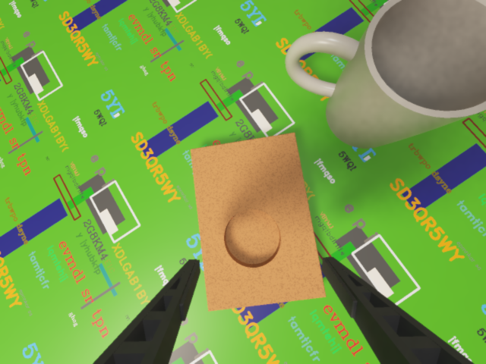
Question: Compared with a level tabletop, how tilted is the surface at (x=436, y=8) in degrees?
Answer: 88

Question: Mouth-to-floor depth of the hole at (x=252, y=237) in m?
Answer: 0.008

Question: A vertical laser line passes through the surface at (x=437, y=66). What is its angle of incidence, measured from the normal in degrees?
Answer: 85

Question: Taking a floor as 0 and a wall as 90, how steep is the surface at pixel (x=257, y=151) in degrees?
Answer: 0

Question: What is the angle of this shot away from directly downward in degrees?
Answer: 8

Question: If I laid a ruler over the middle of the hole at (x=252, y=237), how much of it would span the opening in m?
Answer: 0.042

